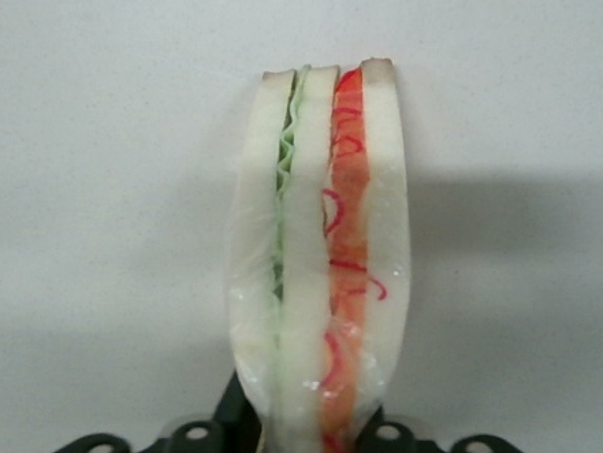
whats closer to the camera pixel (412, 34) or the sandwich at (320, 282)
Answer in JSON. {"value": "sandwich at (320, 282)"}
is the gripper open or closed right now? partly open, around an item
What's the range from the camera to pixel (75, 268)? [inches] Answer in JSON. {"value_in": 8.6}
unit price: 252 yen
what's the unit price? 252 yen
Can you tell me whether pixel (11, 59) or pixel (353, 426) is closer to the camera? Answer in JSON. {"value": "pixel (353, 426)"}
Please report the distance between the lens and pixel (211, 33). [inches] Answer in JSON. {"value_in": 7.5}
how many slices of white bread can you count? three slices
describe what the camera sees A plastic-wrapped white-bread sandwich with green and orange-red fillings stands upright between black gripper fingers against a plain pale surface.
